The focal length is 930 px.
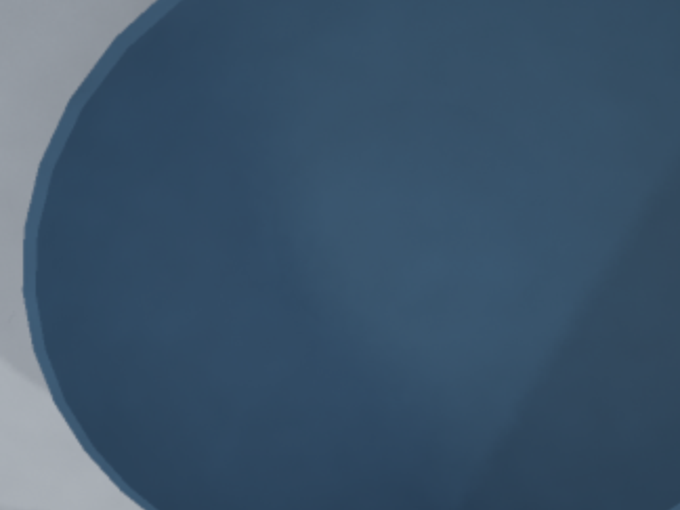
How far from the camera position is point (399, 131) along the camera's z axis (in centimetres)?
25.0

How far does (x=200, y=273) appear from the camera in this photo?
0.26 metres

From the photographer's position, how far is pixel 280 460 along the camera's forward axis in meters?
0.28

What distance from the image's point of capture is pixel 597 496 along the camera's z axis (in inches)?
10.54

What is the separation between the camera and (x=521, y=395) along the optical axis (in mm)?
283

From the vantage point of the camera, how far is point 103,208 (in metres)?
0.23
